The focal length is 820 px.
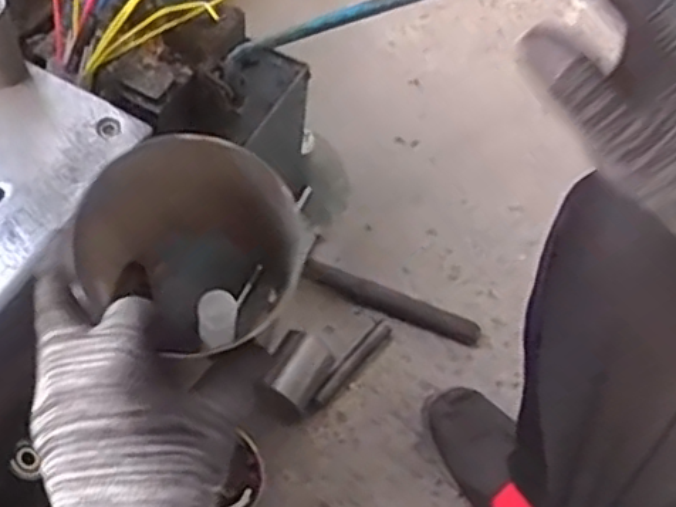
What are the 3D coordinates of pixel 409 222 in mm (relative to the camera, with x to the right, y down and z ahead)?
(100, -44, 1183)

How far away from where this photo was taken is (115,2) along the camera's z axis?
78.7 centimetres

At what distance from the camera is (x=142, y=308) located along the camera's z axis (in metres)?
0.39

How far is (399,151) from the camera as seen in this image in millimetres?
1232

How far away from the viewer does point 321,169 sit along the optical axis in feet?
3.87

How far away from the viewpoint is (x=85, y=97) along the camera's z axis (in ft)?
2.16

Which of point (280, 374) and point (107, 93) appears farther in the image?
point (280, 374)

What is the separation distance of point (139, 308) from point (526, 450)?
0.52 metres

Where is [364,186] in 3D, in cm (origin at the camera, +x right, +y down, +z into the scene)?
(3.6, -9.5, 118.9)

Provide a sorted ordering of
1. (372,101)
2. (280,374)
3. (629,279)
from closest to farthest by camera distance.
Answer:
1. (629,279)
2. (280,374)
3. (372,101)

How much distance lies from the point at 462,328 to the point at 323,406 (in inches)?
8.29

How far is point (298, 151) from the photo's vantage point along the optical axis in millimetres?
1063

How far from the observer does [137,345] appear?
0.38 meters

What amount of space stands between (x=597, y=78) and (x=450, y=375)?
0.69 m

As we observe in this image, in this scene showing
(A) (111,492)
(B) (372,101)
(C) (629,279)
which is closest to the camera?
(A) (111,492)

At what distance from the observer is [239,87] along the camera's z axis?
32.15 inches

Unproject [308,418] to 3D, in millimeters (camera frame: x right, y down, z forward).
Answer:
(-36, 202, 993)

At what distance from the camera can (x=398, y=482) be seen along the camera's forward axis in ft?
3.19

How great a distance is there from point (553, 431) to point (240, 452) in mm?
401

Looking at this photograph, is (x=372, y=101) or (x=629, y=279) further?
(x=372, y=101)

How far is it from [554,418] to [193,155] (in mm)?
349

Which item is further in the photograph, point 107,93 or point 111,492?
point 107,93

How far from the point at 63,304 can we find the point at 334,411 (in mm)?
641
